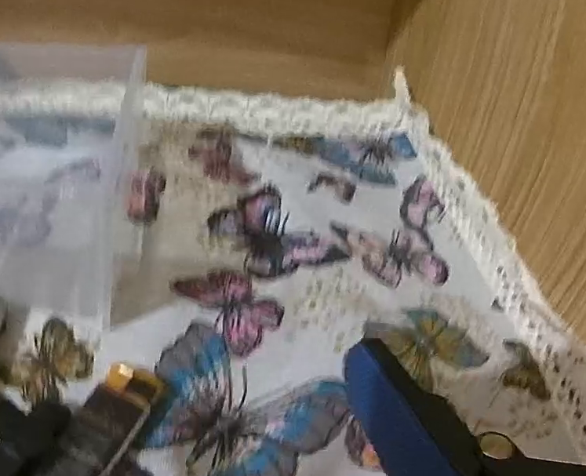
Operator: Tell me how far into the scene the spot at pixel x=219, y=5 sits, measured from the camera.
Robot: Looking through the camera, the spot at pixel x=219, y=5 is about 40.0 centimetres away.
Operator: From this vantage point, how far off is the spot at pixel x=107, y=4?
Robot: The z-distance from the camera to the spot at pixel x=107, y=4 is 37.5 centimetres.
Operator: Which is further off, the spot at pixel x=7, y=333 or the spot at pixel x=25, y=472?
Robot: Comparing the spot at pixel x=25, y=472 and the spot at pixel x=7, y=333, the more distant object is the spot at pixel x=7, y=333.
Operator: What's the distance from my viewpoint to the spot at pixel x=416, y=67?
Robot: The depth of the spot at pixel x=416, y=67 is 39.0 centimetres.
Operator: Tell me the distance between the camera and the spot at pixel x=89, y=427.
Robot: Relative to the camera, the spot at pixel x=89, y=427 sits at a depth of 15.6 centimetres.
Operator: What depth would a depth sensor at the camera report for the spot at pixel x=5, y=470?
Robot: From the lens, the spot at pixel x=5, y=470 is about 12.8 centimetres away.
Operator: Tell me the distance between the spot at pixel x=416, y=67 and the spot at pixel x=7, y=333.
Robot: Taking depth into account, the spot at pixel x=416, y=67 and the spot at pixel x=7, y=333 are 36.5 centimetres apart.
